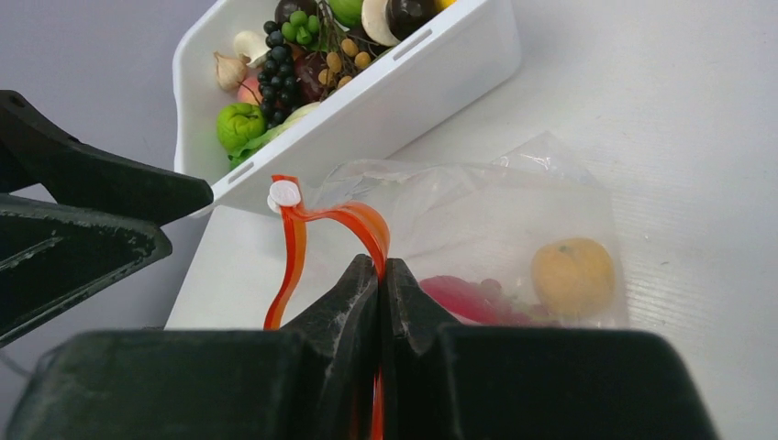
I need the width of the yellow fruit at (573, 275). Report lengths in cm.

Approximately 6.4 cm.

